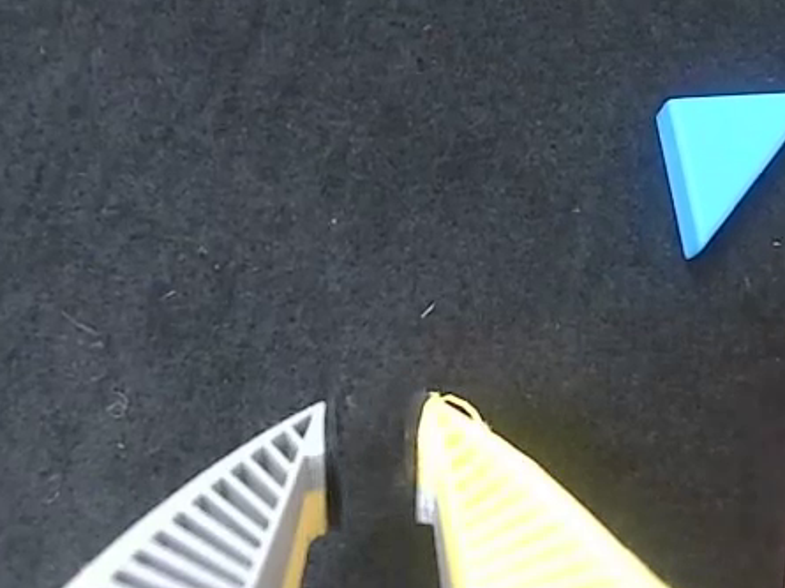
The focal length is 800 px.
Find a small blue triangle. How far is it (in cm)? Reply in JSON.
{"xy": [718, 138], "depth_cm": 16.5}
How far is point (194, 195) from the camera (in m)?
0.169
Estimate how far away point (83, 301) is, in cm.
16.1
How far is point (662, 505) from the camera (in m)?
0.153
